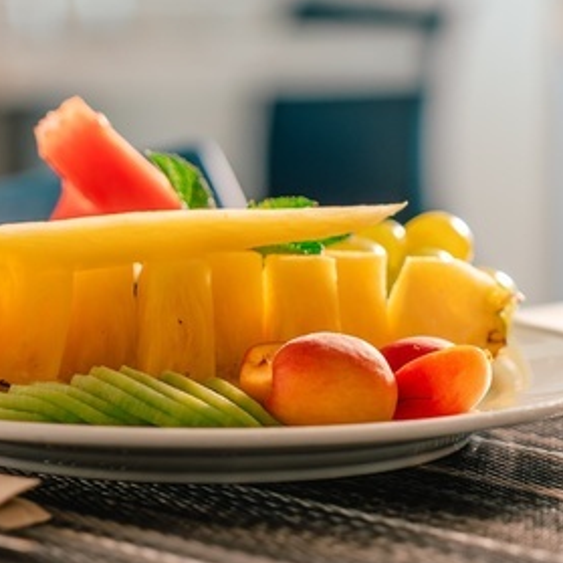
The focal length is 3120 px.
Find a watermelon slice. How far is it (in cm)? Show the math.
Pixel: (97, 166)
Opposite edges: (39, 122), (180, 208)
Size in pixels = sqrt((180 - 39)^2 + (208 - 122)^2) = 165 px
Real size: about 5.4 cm
Distance = focal length * real size / size in pixels = 3120 * 5.4 / 165 = 102.1 cm
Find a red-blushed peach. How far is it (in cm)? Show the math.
Pixel: (331, 382)
Opposite edges: (271, 378), (396, 384)
Size in pixels = sqrt((396 - 271)^2 + (384 - 378)^2) = 125 px
Real size: about 3.7 cm
Distance = focal length * real size / size in pixels = 3120 * 3.7 / 125 = 92.4 cm
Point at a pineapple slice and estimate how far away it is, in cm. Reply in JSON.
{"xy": [156, 237], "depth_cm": 93.8}
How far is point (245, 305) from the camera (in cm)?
96.6
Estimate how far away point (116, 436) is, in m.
0.882
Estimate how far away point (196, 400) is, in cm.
91.1
